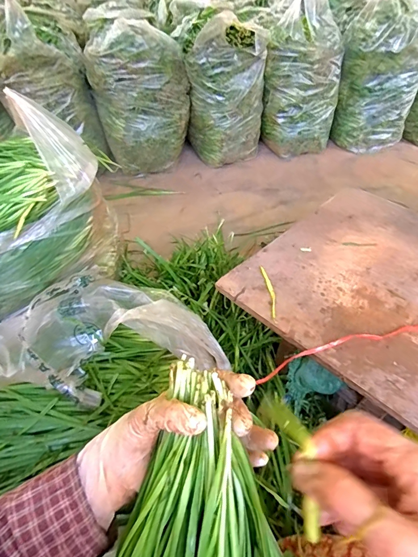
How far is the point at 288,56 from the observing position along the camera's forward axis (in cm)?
130.4

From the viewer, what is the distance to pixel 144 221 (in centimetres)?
127.3

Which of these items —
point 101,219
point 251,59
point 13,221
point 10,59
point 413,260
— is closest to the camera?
point 13,221

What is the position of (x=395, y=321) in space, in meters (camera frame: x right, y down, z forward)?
(0.269, 0.062, 0.506)

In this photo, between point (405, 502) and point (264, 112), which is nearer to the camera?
point (405, 502)

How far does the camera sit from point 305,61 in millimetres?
1321

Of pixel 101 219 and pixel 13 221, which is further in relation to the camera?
pixel 101 219

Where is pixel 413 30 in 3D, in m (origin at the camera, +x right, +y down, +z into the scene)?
(0.751, -0.912, 1.286)

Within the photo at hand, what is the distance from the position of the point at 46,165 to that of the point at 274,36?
1.102 m

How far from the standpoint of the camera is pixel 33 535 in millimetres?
270

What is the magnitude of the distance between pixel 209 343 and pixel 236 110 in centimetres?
105.4

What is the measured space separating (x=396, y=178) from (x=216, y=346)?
1.274 meters

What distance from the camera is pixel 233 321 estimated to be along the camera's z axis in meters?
0.795

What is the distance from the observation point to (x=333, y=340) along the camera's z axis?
0.481 m

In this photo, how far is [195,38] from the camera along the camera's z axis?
3.905 feet

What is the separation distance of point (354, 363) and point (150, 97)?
1204mm

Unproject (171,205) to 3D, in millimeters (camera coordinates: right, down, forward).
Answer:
(-140, -275, 1320)

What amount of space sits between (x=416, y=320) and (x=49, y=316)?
55.4 cm

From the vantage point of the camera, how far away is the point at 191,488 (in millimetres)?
260

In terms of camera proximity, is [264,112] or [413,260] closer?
[413,260]

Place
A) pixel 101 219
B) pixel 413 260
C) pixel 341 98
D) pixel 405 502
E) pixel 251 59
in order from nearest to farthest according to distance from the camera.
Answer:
pixel 405 502 < pixel 413 260 < pixel 101 219 < pixel 251 59 < pixel 341 98

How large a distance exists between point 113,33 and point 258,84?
0.534m

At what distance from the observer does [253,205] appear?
4.328 feet
